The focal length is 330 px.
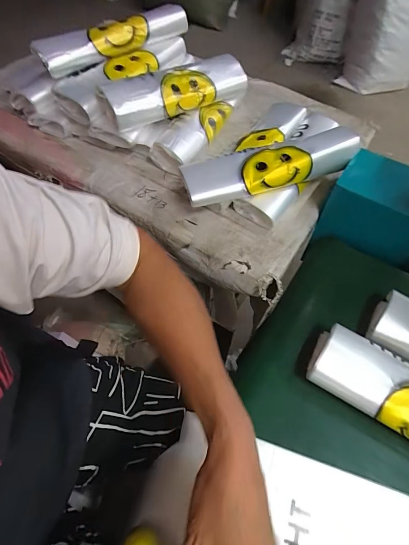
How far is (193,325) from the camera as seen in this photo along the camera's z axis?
29.4 centimetres

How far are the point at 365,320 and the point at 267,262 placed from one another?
0.177 m

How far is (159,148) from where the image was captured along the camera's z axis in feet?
2.030

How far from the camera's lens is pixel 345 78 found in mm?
1838

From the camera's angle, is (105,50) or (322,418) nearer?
(322,418)

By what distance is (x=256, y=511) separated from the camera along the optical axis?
0.210m

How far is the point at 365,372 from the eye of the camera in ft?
1.361

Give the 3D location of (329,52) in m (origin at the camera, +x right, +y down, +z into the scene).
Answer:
(0.784, -1.383, 2.055)

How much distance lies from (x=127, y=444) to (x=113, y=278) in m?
0.313

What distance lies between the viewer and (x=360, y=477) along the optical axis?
38.7 cm

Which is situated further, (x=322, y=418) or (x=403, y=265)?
(x=403, y=265)

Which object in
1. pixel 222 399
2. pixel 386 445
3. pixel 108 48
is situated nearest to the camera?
pixel 222 399

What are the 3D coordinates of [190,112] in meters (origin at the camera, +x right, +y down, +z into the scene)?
(-0.027, -0.320, 0.653)

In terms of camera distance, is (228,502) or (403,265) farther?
(403,265)

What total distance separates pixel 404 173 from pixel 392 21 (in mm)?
1511

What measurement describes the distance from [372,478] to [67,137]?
771mm

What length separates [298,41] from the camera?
215.1 centimetres

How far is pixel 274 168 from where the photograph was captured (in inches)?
21.17

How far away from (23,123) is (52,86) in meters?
0.130

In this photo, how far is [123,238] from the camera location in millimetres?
321

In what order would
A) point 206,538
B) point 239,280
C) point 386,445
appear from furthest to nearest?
point 239,280, point 386,445, point 206,538

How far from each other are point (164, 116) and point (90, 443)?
0.582 meters

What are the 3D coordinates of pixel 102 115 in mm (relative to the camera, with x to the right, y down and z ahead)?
(-194, -298, 620)
